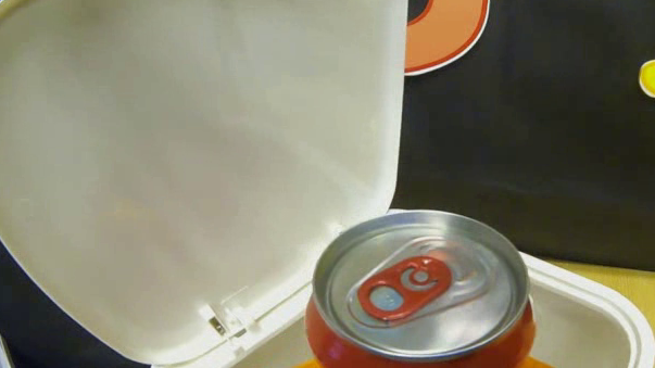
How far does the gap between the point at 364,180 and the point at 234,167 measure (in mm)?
84

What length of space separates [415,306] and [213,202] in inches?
4.21

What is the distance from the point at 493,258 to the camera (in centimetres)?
7.9

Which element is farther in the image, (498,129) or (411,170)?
(411,170)

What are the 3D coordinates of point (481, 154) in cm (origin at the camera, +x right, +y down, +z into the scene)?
(17.6, -4.2, 37.2)

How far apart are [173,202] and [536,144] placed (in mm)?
357

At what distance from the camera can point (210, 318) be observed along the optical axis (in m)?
0.161

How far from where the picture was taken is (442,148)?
39.3 cm

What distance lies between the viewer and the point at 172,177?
0.440 feet

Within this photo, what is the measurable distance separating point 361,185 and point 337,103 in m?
0.059

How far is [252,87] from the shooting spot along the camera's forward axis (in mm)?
143

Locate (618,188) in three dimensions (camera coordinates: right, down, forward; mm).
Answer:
(331, -3, 298)

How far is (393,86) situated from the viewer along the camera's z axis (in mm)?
192

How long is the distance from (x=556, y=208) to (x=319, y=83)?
35.5cm

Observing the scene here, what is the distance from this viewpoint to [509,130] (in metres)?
0.341

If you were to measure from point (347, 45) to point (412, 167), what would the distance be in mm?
289

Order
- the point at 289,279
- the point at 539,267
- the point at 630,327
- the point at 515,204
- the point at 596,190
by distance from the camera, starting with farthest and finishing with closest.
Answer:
the point at 515,204 > the point at 596,190 > the point at 289,279 > the point at 539,267 > the point at 630,327

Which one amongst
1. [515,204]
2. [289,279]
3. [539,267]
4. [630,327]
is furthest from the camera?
[515,204]

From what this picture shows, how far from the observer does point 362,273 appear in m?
0.087

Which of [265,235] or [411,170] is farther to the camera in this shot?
[411,170]

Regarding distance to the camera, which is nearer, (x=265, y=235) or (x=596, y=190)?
(x=265, y=235)

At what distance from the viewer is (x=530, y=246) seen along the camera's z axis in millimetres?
421

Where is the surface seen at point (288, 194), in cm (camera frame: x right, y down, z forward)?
(-2.0, 0.6, 17.6)
